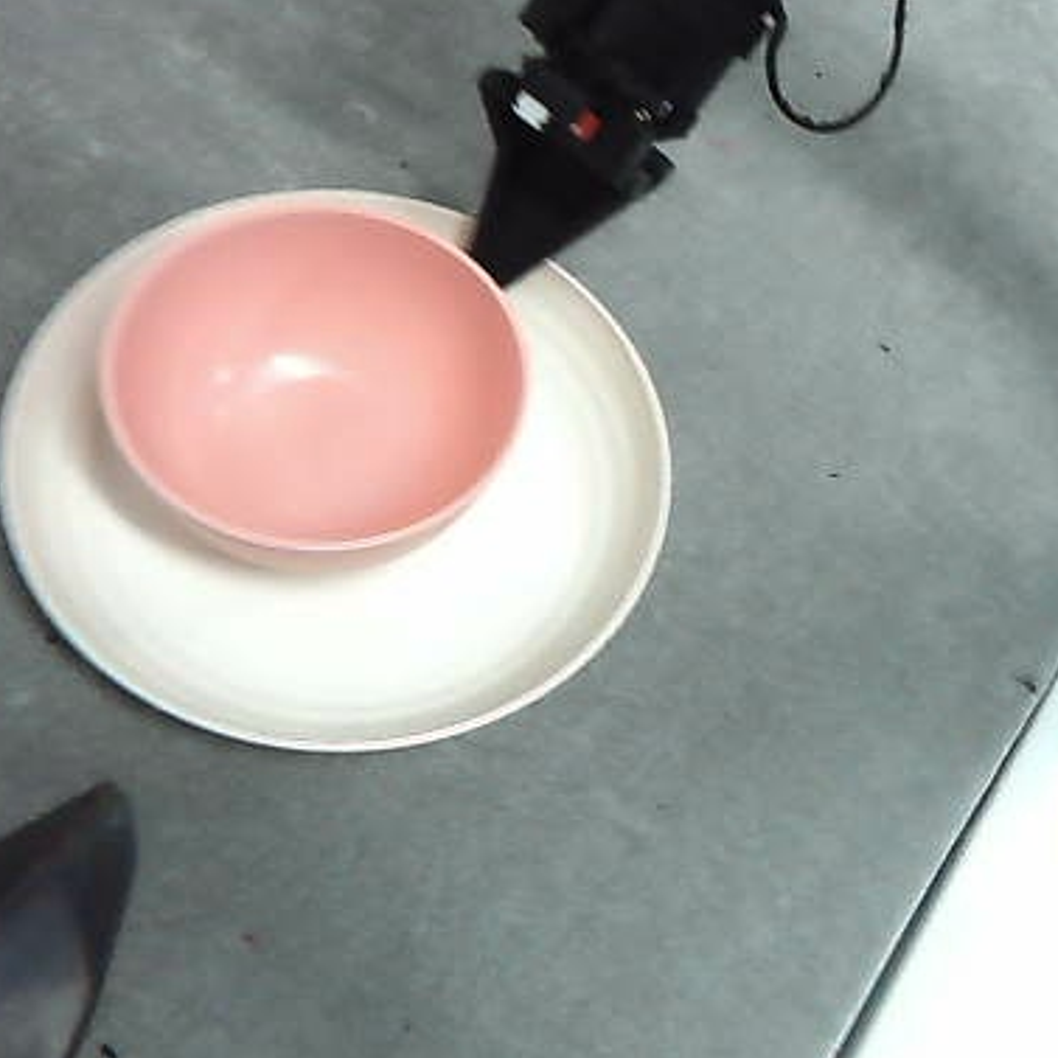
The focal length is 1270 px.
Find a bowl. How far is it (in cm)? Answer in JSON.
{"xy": [312, 377], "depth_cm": 45.1}
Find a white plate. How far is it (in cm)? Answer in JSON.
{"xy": [425, 644], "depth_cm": 40.8}
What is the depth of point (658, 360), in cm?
51.5
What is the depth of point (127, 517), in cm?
39.8
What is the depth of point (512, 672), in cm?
40.8
